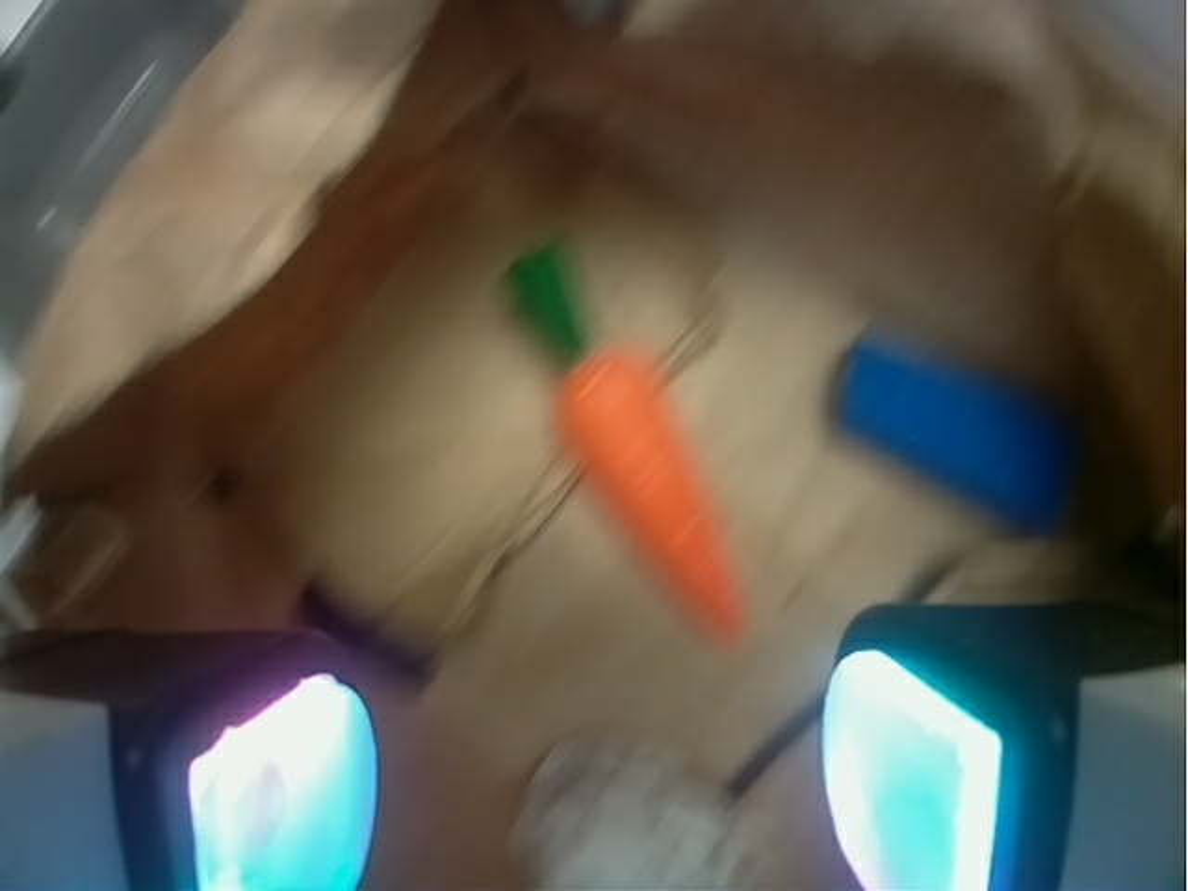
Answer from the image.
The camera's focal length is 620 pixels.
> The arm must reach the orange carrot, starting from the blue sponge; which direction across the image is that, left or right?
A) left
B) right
A)
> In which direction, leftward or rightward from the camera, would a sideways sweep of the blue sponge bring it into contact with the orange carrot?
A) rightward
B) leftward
B)
